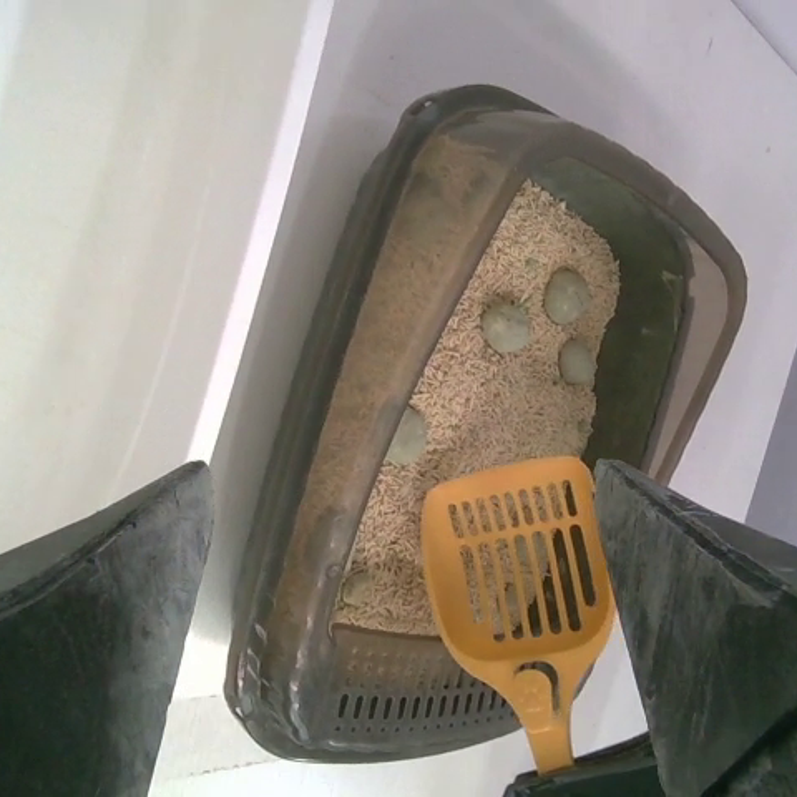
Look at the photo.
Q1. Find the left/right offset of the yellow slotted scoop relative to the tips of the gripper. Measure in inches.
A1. Right by 2.3 inches.

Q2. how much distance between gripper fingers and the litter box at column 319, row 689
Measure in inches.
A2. 7.6 inches.

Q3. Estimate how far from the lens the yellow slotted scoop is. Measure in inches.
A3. 13.8 inches.

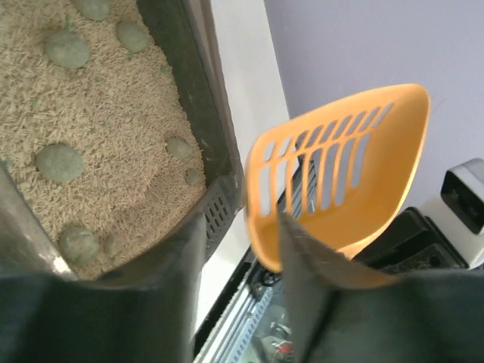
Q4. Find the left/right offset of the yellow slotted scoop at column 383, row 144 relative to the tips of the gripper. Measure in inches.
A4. Right by 3.4 inches.

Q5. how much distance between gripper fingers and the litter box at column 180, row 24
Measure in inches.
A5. 9.9 inches.

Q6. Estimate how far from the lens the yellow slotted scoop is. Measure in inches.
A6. 6.9 inches.

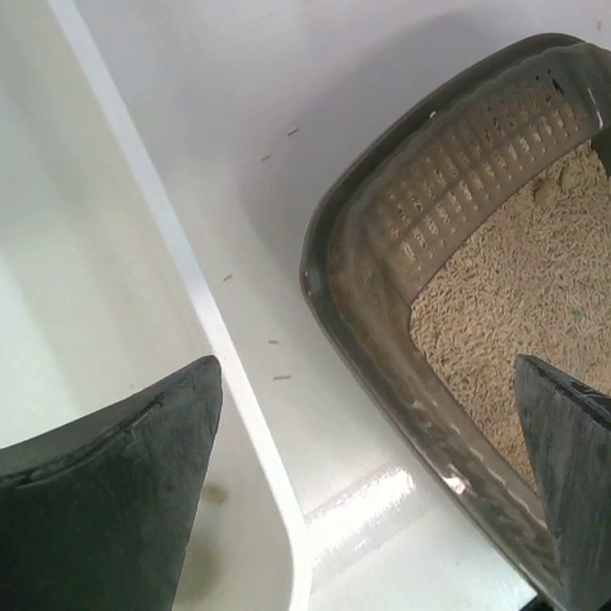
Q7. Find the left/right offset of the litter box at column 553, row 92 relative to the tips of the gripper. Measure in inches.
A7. Right by 4.4 inches.

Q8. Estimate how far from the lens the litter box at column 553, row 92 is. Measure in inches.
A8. 11.7 inches.

